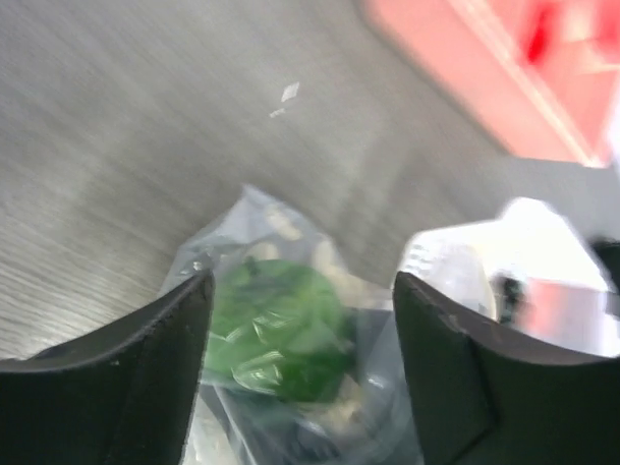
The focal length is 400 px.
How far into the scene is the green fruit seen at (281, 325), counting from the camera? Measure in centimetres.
20.6 cm

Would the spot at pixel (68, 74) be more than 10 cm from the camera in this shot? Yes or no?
Yes

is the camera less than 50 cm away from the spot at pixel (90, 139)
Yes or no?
Yes

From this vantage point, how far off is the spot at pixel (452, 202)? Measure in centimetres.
40.7 cm

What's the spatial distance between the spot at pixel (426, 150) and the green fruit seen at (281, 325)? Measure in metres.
0.239 m

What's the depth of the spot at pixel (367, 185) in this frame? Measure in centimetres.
33.1 cm

